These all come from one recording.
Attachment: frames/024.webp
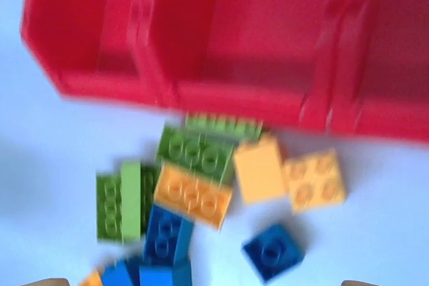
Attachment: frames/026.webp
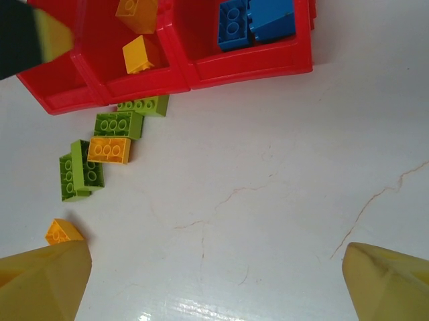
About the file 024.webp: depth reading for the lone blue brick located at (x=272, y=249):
9.1 in
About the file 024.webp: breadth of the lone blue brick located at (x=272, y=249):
1.3 in
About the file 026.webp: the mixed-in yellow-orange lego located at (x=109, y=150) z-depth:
13.0 in
